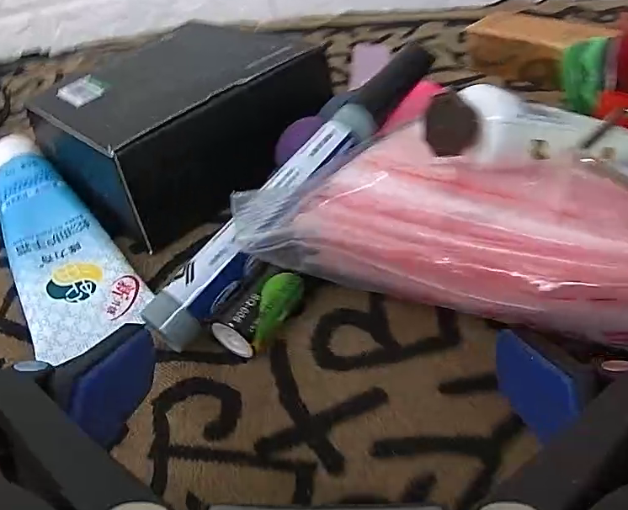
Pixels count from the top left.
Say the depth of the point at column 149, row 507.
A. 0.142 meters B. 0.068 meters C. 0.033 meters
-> B
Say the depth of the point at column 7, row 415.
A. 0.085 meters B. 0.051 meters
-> A
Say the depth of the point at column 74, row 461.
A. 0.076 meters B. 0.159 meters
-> A
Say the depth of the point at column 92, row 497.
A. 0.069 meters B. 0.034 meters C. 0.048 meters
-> A
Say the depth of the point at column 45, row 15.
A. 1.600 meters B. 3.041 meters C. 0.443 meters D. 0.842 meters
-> C
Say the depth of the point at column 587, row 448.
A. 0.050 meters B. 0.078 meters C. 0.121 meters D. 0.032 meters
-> B
